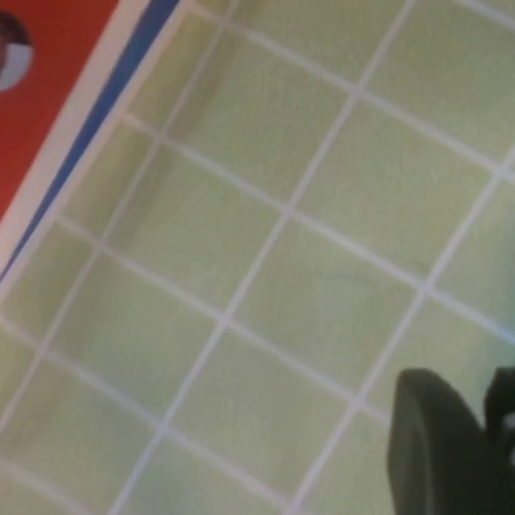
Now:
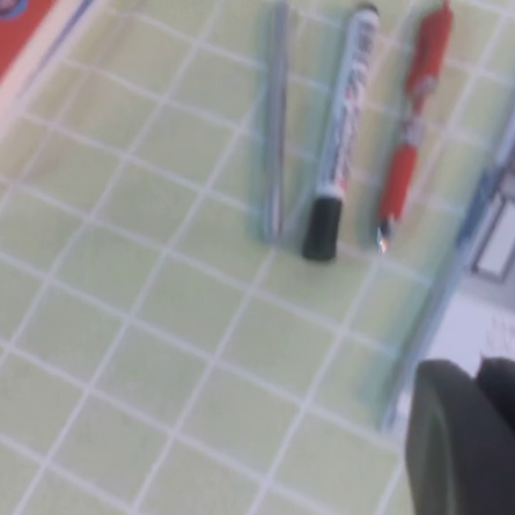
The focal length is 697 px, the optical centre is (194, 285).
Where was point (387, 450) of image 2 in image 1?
out of view
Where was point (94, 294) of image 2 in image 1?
out of view
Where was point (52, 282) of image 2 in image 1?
out of view
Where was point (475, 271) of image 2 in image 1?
out of view
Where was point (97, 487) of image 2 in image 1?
out of view
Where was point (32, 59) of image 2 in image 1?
out of view
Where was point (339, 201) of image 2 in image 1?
out of view
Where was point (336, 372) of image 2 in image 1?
out of view
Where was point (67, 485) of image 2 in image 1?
out of view
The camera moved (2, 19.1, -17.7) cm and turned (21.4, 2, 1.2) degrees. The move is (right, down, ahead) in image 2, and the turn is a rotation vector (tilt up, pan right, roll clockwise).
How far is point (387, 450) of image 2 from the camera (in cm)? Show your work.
Match in image 1: out of view, so can't triangulate
Estimated depth ≈ 30.7 cm
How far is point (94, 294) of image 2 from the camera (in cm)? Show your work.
Match in image 1: out of view, so can't triangulate
Estimated depth ≈ 34.8 cm
